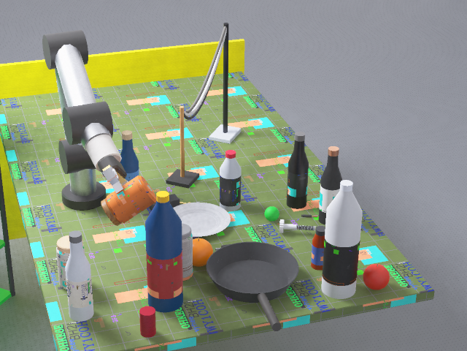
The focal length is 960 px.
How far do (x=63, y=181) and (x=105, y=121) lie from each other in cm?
55.8

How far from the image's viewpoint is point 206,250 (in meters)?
2.51

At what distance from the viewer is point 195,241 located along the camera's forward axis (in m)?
2.52

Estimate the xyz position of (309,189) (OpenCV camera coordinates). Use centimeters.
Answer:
(23.1, 4.4, 292.3)

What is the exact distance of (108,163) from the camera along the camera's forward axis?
7.788 ft

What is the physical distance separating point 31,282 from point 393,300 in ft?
5.20

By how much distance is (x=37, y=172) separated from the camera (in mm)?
3003

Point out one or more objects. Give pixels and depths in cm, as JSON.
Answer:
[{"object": "cylinder", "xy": [147, 322], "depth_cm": 225.5}, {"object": "bottle", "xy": [230, 183], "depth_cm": 276.1}]

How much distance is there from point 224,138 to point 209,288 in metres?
0.85

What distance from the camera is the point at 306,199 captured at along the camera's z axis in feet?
9.41

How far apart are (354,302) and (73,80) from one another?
3.091 ft

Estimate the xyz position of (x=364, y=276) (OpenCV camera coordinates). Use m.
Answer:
(0.335, 0.259, 2.445)

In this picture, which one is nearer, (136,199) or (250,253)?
(136,199)

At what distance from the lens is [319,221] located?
2.76m

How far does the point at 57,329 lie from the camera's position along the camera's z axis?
230.0cm

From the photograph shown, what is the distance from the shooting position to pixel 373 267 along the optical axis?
8.011ft

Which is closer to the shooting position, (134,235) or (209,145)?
(134,235)

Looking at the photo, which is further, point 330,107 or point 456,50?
point 456,50
